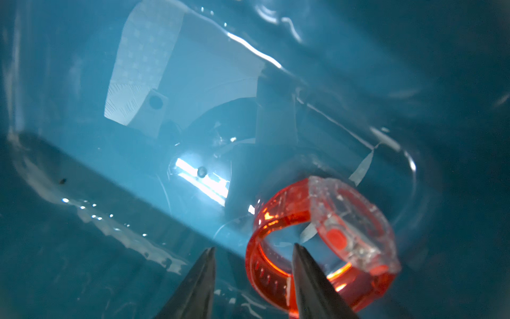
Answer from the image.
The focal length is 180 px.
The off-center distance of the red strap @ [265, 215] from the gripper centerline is 0.6 cm to the right.
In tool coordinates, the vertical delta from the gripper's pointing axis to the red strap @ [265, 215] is 2.5 cm up.
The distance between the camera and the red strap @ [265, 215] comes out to 8.8 cm.
